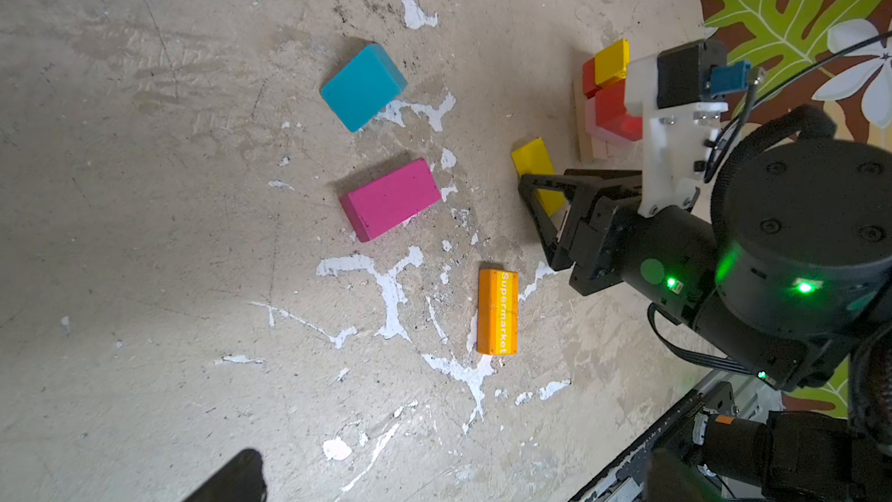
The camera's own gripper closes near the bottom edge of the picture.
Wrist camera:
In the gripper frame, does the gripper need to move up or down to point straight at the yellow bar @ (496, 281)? down
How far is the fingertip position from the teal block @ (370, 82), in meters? 0.206
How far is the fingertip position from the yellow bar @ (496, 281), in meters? 0.196
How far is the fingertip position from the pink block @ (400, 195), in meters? 0.174
